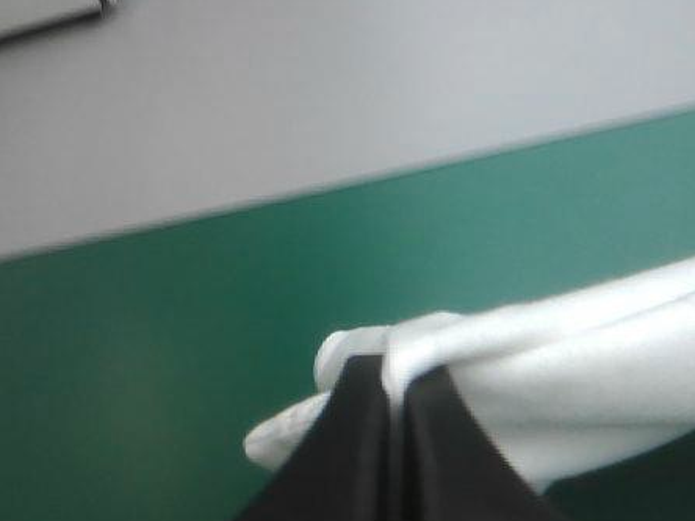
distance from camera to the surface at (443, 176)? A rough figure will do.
54 centimetres
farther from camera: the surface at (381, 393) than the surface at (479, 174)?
no
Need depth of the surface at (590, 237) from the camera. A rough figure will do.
49 centimetres
